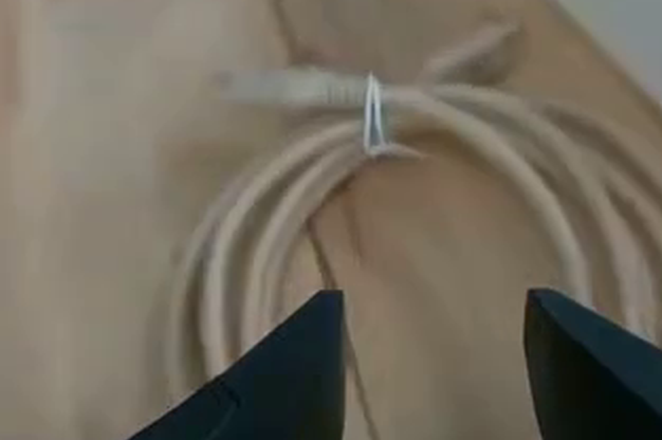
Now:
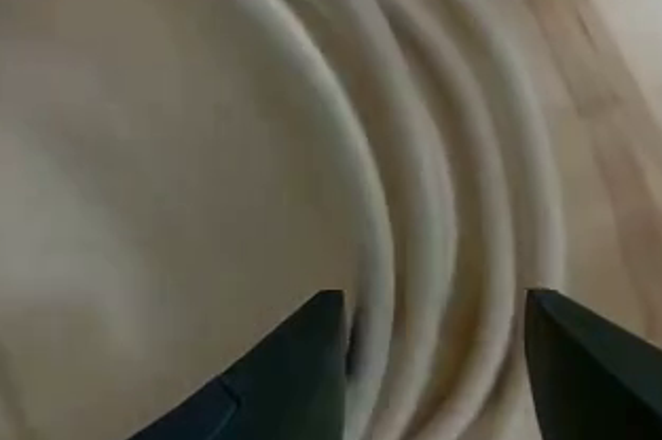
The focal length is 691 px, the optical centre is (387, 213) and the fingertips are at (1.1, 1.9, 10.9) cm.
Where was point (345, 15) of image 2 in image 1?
[580, 191]
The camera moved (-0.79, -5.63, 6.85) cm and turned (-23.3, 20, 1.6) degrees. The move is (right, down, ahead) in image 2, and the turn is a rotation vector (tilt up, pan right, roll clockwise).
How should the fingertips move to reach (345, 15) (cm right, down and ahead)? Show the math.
Same point in image 1: (580, 191)
Lens distortion: small
Without the rotation = (580, 191) rotated by (23.3, -20, -1.6) degrees = (332, -110)
Shift in y = -110 - 15 = -125 px
Pixels from centre = -110 - 213 = -323 px
Depth = (focal length × move down - pixels from centre × move ahead) / shift = (691 × (-5.63) - (-323) × 6.85) / (-125) = (-3890.33 - (-2212.55)) / (-125) = -1677.78 / (-125) = 13.4 cm
Right of the camera = (x - centre x) × depth / focal length = (345 - 387) × 13.4 / 691 = -0.8 cm
Down from the camera = (y - centre y) × depth / focal length = (15 - 213) × 13.4 / 691 = -3.8 cm
Offset = (right, down, depth) - fingertips = (-0.8, -3.8, 13.4) - (1.1, 1.9, 10.9) = (-1.9, -5.7, 2.5) cm
Would the fingertips close on that exact spot? no
